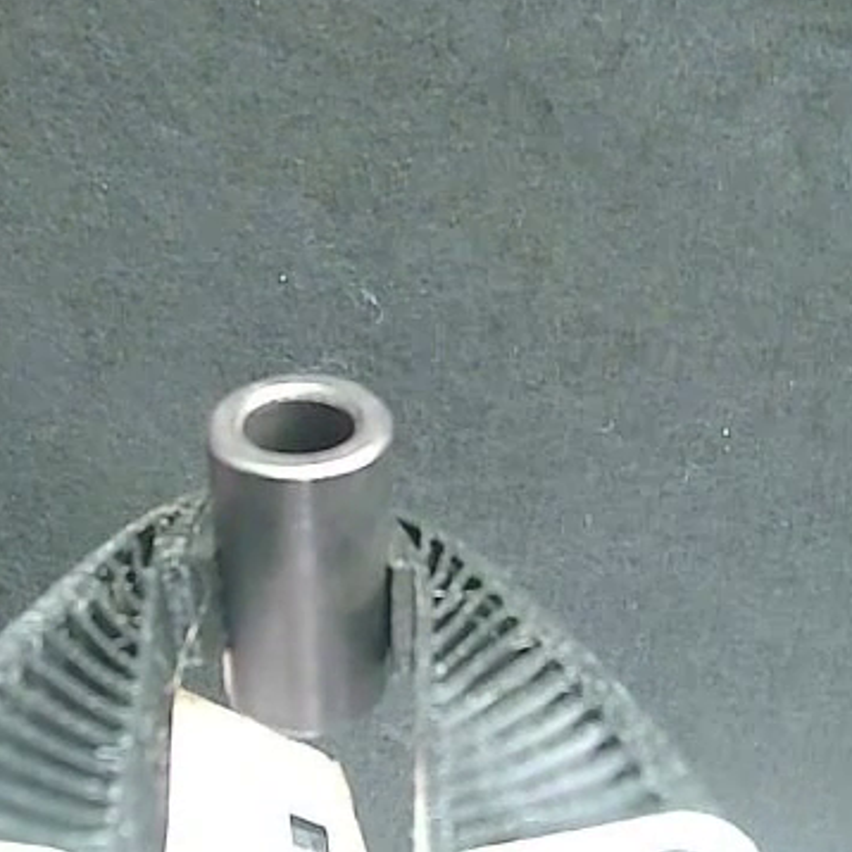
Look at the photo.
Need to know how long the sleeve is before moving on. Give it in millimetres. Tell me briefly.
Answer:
I'd guess 41 mm.
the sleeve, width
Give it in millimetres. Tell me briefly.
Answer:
About 19 mm.
